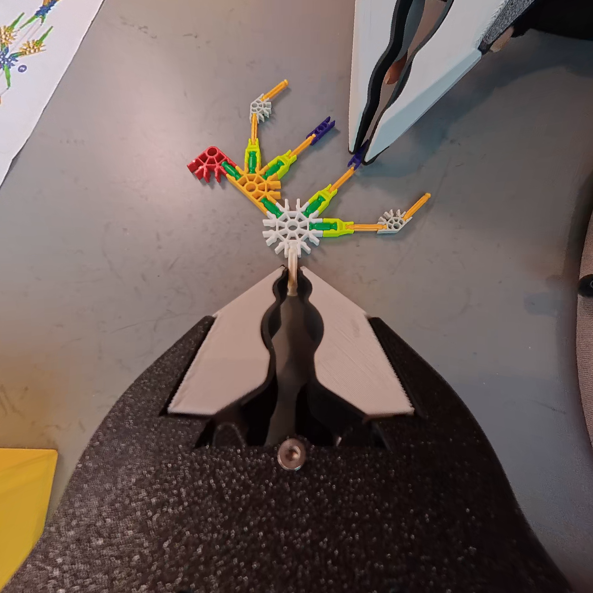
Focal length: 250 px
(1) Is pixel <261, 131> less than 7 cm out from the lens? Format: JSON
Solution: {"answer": false}
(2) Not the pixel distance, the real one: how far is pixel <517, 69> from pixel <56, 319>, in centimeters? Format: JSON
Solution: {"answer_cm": 35.7}
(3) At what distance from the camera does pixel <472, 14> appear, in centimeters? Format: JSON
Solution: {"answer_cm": 10.1}
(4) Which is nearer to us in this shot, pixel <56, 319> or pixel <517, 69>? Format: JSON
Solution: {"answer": "pixel <56, 319>"}
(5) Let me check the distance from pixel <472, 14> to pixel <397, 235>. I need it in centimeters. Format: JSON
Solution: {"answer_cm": 9.6}
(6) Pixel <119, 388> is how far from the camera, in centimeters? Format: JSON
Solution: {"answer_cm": 14.4}
